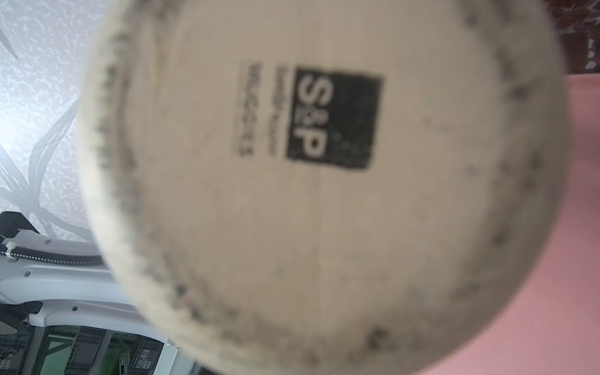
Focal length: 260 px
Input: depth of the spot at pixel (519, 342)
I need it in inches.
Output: 8.2 inches.
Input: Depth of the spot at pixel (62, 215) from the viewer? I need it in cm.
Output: 58.6 centimeters.
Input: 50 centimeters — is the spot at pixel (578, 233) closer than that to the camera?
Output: Yes.
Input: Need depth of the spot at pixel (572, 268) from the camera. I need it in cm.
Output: 19.8 centimeters.
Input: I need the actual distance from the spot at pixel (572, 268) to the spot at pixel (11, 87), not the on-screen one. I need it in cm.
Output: 85.2 centimeters.
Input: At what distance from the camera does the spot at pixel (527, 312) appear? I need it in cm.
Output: 20.9 centimeters.
